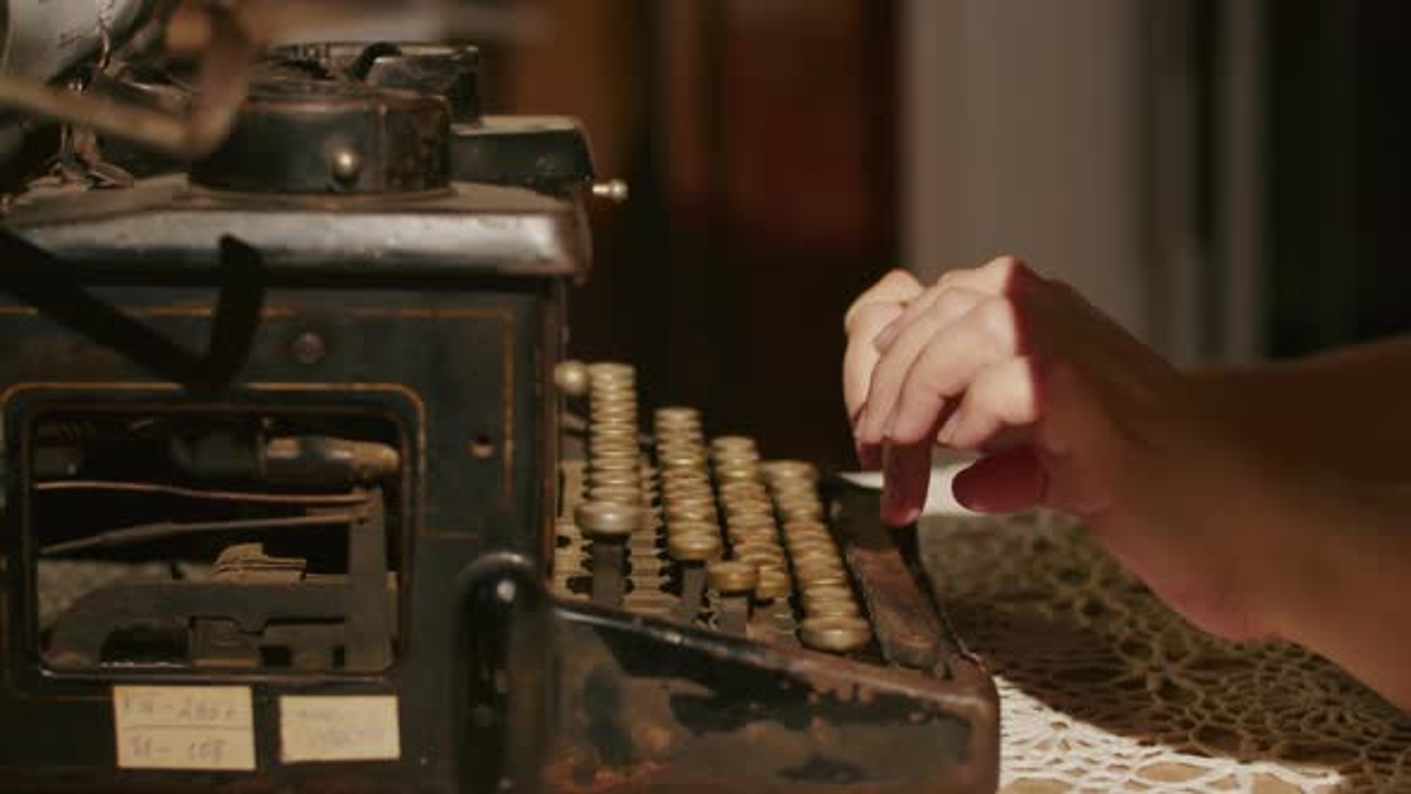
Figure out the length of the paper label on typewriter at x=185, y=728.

3.5 cm

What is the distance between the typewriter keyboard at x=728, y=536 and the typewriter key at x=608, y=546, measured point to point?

10.0 cm

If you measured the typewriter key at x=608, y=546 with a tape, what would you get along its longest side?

2.7 cm

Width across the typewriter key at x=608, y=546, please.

1.2 cm

